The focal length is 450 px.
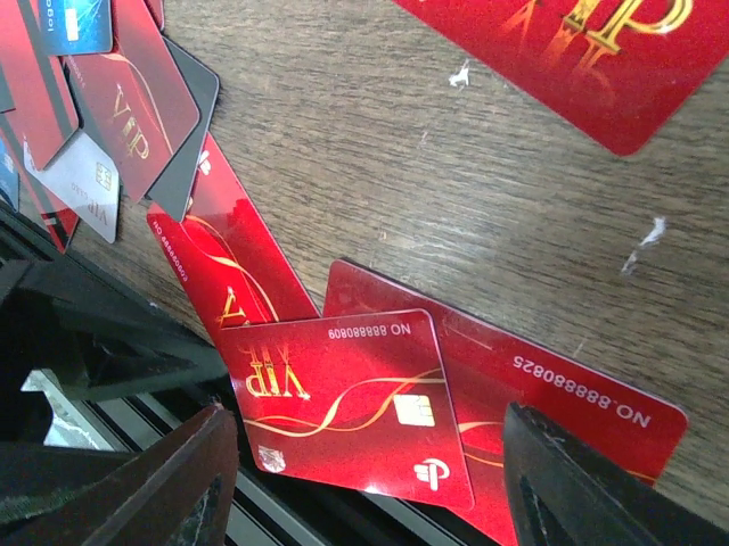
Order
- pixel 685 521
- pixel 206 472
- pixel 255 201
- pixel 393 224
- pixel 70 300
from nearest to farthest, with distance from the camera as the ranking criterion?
1. pixel 685 521
2. pixel 206 472
3. pixel 393 224
4. pixel 255 201
5. pixel 70 300

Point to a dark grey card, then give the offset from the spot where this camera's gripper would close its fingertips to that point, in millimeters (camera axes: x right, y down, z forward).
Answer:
[175, 174], offset (-66, -69, 59)

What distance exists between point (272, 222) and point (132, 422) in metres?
0.151

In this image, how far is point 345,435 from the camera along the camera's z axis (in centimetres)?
13.2

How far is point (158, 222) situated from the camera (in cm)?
16.8

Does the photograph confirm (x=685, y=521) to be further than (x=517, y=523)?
No

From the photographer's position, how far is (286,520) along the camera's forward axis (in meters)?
0.158

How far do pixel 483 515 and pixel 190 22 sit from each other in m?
0.164

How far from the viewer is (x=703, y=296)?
0.249 ft

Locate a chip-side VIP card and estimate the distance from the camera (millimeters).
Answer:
(342,404), 131 millimeters

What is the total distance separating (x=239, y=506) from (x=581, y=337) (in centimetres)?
15.1

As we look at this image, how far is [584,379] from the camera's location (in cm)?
9.0

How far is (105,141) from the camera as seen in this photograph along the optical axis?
176 millimetres

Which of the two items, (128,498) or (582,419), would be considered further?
(582,419)

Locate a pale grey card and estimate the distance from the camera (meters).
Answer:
(85, 188), 0.194 meters

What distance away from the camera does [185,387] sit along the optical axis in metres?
0.195

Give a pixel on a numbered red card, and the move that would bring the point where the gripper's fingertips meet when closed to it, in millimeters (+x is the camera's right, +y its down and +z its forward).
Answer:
(547, 398), offset (38, -7, 0)

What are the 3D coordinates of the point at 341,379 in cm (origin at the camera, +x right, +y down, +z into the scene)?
(-0.6, 3.1, 12.9)

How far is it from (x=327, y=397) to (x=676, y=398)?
8.7 centimetres

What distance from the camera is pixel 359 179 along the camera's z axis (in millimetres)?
112

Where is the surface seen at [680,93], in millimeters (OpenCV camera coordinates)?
(52, -29, 72)
